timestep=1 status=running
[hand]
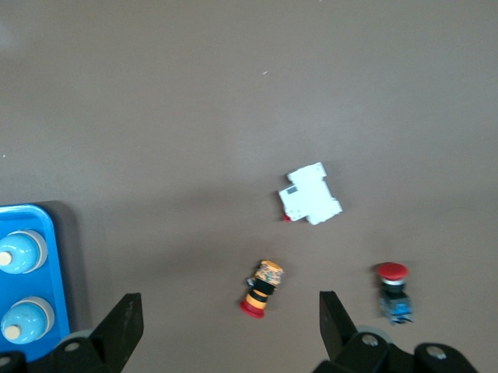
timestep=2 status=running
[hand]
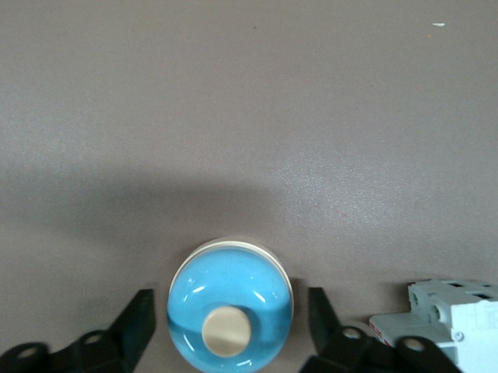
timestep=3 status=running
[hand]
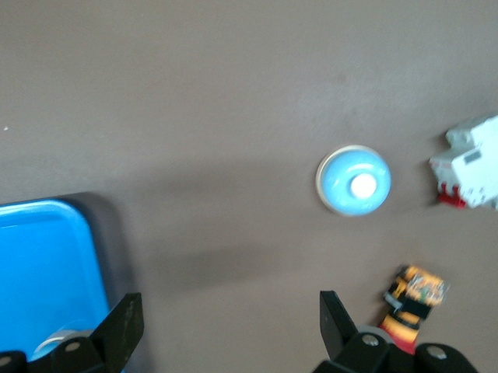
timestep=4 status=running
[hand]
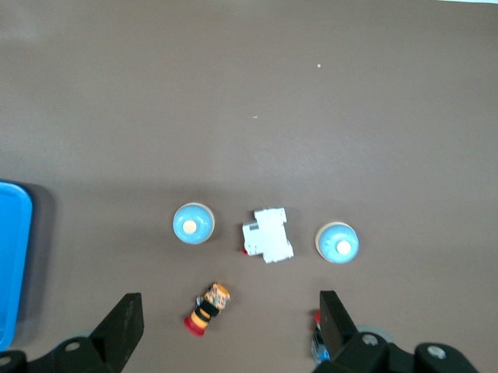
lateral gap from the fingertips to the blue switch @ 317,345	right 116 millimetres
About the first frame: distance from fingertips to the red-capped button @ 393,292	335 millimetres
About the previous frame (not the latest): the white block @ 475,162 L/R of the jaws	right
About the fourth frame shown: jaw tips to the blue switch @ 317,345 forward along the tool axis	269 millimetres
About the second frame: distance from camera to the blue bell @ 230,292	126 millimetres
